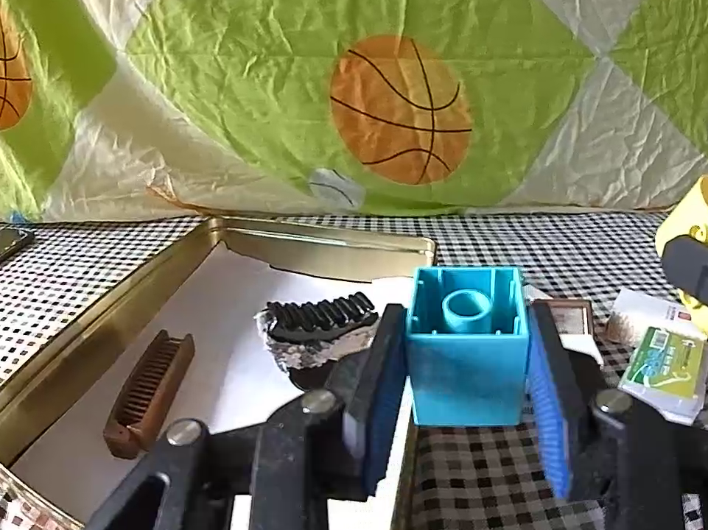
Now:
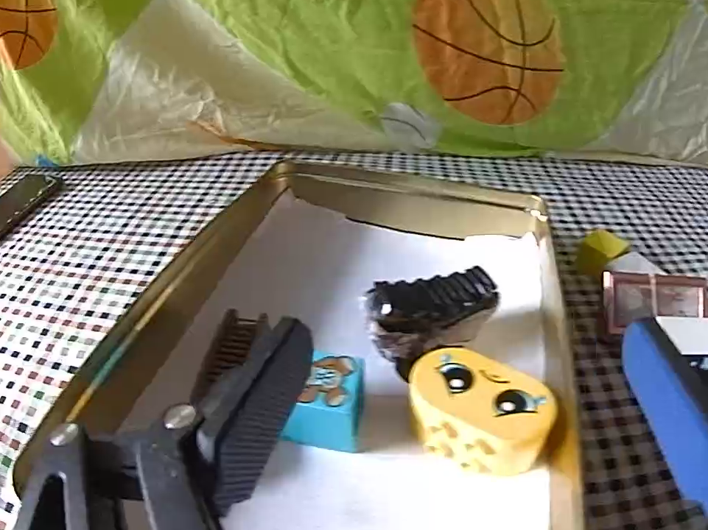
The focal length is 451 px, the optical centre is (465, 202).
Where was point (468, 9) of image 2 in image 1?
[379, 80]
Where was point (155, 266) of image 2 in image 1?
hidden
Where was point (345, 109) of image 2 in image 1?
[279, 176]
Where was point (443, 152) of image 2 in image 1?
[369, 213]
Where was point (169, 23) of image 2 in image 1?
[126, 97]
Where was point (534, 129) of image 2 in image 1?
[449, 186]
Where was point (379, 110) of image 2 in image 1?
[307, 176]
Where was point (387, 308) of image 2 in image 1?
[276, 322]
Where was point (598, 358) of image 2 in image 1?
hidden
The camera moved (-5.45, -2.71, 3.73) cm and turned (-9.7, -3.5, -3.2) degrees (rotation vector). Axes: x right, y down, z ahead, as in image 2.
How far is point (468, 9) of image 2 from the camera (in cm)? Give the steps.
In image 1: (379, 80)
Lens distortion: too large to triangulate
Depth ≈ 38.2 cm
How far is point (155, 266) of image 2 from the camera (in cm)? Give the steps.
In image 1: hidden, so can't triangulate
Depth ≈ 26.1 cm
